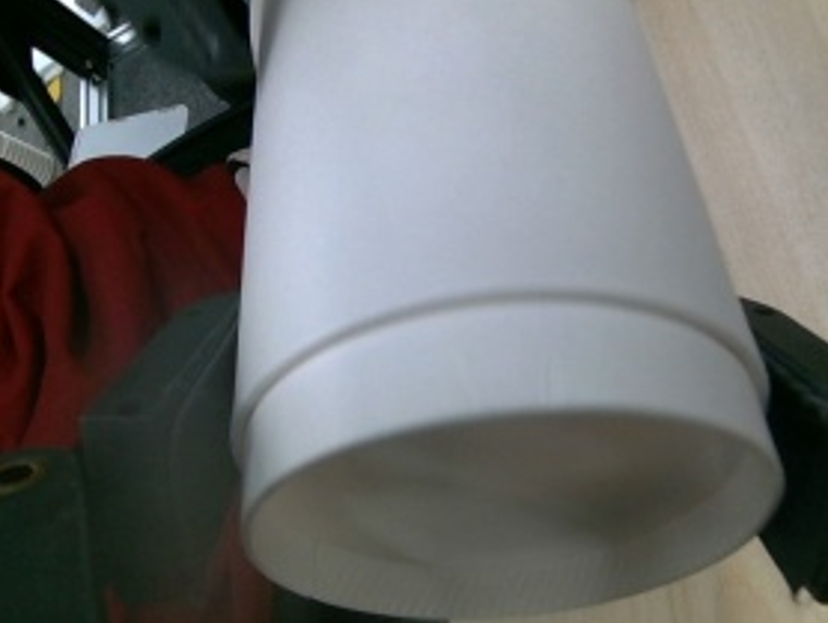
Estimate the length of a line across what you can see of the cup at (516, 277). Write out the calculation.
Actual span ≈ 5.4 cm
Endpoints: (245, 277), (728, 277)
Span in pixels = 728 - 245 = 483 px
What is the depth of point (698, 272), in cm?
6.7
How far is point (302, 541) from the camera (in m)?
0.076
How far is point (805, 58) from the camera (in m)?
0.173
